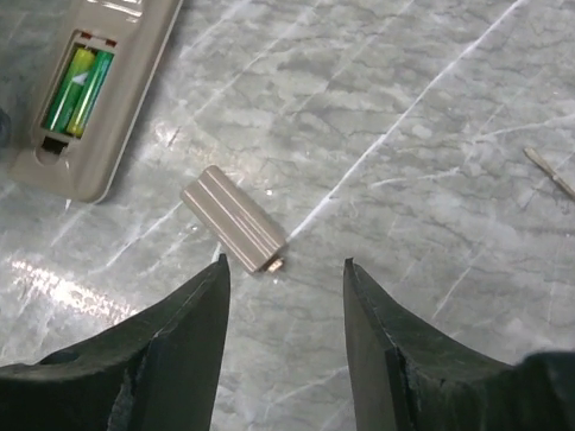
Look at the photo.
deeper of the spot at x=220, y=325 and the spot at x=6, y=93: spot at x=6, y=93
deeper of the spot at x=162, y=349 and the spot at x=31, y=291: spot at x=31, y=291
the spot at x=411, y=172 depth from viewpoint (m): 0.234
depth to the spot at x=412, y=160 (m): 0.235
